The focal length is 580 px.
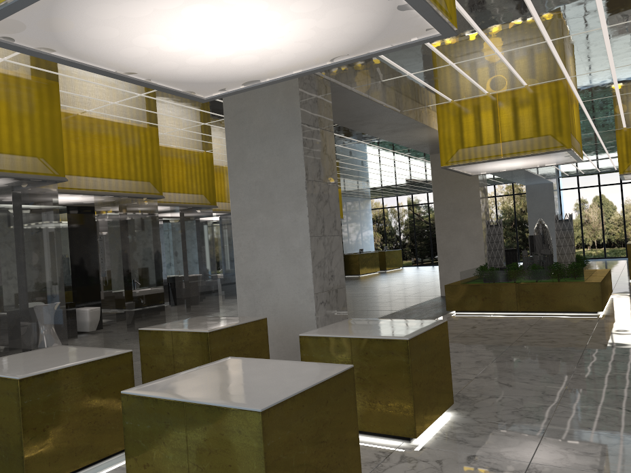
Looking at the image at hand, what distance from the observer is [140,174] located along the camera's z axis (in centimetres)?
1532

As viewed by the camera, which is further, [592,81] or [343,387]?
[592,81]

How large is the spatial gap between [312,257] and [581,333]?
651 cm

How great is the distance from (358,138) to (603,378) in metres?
13.3

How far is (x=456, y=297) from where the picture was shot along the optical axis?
17.6 metres

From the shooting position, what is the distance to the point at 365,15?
5.25 metres

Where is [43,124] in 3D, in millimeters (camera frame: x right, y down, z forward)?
(-5286, -2232, 10646)

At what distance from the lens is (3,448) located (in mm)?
5019

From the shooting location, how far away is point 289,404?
13.4ft

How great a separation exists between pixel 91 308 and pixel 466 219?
14.0 meters

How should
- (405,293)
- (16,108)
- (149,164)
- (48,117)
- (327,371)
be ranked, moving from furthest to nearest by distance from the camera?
1. (405,293)
2. (149,164)
3. (48,117)
4. (16,108)
5. (327,371)

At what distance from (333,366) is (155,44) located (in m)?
3.30

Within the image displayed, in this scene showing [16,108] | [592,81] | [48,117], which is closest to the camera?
[16,108]

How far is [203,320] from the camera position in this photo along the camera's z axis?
8802 mm

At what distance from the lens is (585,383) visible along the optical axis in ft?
30.0

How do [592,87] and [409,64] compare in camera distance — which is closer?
[409,64]

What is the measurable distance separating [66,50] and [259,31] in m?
1.77

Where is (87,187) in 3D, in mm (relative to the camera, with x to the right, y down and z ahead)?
(-5563, -1222, 13530)

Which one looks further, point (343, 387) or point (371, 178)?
point (371, 178)

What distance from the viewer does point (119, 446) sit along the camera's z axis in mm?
5967

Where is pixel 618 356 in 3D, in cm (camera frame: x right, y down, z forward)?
(493, 203, 1103)

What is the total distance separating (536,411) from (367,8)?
5314 mm

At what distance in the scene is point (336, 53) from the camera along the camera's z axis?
6191 millimetres
